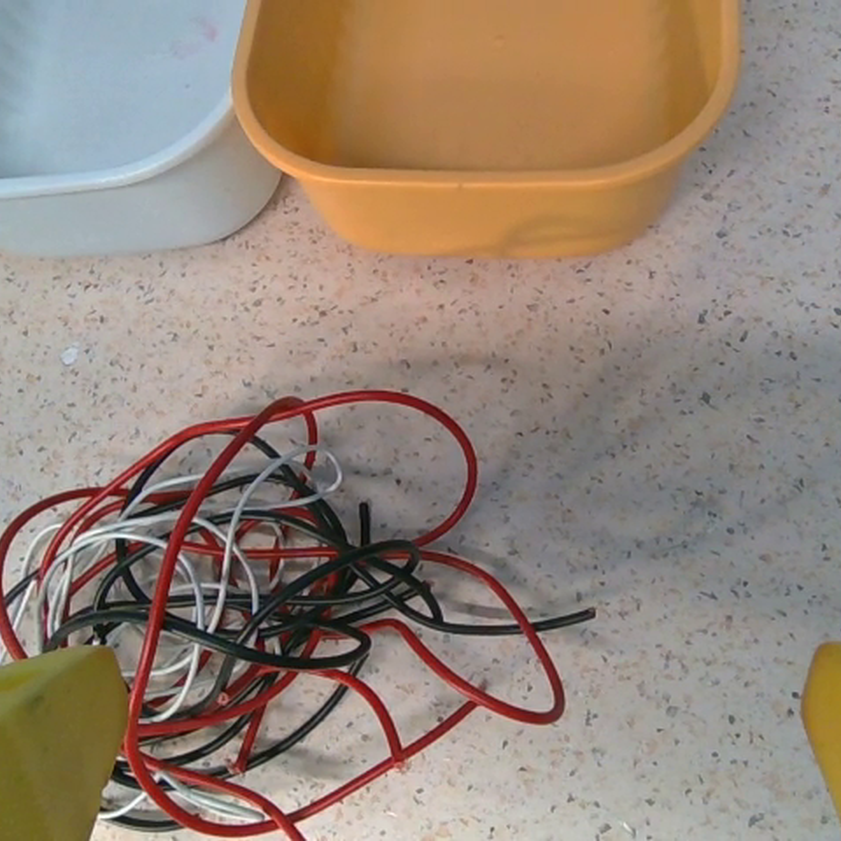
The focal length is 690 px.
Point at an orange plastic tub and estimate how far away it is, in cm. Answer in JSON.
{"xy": [444, 127], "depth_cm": 28.9}
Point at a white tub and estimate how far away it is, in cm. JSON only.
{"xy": [62, 127], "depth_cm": 31.9}
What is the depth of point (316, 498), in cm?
22.7
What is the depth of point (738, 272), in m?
0.26
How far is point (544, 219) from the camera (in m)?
0.22
